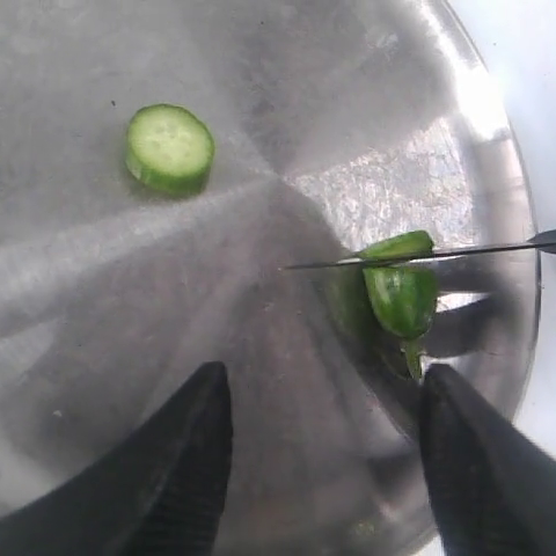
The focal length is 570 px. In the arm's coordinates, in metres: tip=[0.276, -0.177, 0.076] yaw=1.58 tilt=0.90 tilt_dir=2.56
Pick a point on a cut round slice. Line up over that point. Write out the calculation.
Cut round slice: pixel (169, 147)
Spot straight below the gripper: (218, 418)
Gap right in the picture ≈ -0.026 m
Gap up in the picture ≈ 0.073 m
Picture right, in the arm's axes = (cos(yaw), sin(yaw)) = (cos(1.58), sin(1.58)) = (-0.009, 1.000)
Picture up, in the arm's axes = (-sin(yaw), cos(yaw)) = (-1.000, -0.009)
Move = gap right × picture right + gap up × picture up = -0.026 × (-0.009, 1.000) + 0.073 × (-1.000, -0.009) = (-0.073, -0.027) m
Goal = tip + move = (0.276, -0.177) + (-0.073, -0.027) = (0.203, -0.204) m
Distance to move = √((-0.073)² + (-0.027)²) = 0.078 m
Lined up to begin with (within 0.02 m)? 0.078 ≥ 0.02, so no
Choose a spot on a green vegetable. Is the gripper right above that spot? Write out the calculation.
Green vegetable: pixel (401, 298)
Spot straight below the gripper: (218, 418)
Gap right in the picture ≈ 0.052 m
Gap up in the picture ≈ 0.039 m
Picture right, in the arm's axes = (cos(yaw), sin(yaw)) = (cos(1.58), sin(1.58)) = (-0.009, 1.000)
Picture up, in the arm's axes = (-sin(yaw), cos(yaw)) = (-1.000, -0.009)
Move = gap right × picture right + gap up × picture up = 0.052 × (-0.009, 1.000) + 0.039 × (-1.000, -0.009) = (-0.039, 0.052) m
Goal = tip + move = (0.276, -0.177) + (-0.039, 0.052) = (0.237, -0.125) m
Distance to move = √((-0.039)² + 0.052²) = 0.065 m
Lined up (within 0.02 m)? 0.065 ≥ 0.02, so no
